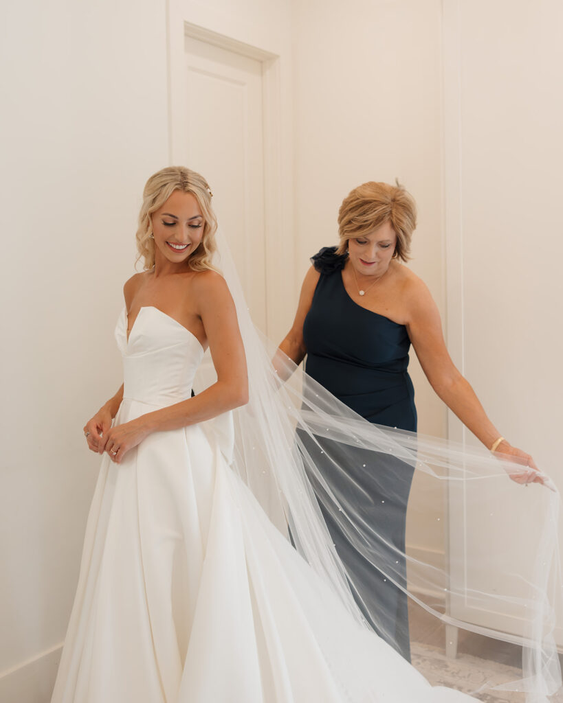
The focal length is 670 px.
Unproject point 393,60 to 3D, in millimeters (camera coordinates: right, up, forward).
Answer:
(493, 1285, 2947)

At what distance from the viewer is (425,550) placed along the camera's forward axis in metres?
2.09

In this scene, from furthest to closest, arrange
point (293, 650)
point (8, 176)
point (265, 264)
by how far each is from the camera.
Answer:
point (265, 264) → point (8, 176) → point (293, 650)

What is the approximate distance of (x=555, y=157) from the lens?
2215 millimetres

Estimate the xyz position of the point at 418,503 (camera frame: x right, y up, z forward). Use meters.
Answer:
(0.41, -0.46, 2.02)

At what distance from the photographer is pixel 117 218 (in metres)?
2.39

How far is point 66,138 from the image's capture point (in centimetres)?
222

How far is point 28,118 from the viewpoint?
6.91 feet

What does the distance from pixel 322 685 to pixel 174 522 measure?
506 mm

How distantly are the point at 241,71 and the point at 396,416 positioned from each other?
1853 mm

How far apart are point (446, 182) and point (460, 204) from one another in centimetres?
10

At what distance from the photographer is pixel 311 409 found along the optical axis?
1.99 meters

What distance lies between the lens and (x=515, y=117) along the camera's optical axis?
2.29 meters

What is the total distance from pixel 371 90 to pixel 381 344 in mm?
1482

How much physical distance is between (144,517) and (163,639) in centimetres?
27

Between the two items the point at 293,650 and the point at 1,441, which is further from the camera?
the point at 1,441

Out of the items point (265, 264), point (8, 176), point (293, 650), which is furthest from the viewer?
point (265, 264)

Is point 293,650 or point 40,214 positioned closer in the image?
point 293,650

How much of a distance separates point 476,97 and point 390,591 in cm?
169

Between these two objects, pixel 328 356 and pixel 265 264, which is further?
pixel 265 264

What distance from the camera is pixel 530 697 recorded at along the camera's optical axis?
1846 millimetres

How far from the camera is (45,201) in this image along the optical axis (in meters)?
2.16

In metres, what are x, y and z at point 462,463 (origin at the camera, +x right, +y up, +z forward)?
(0.52, -0.32, 1.94)
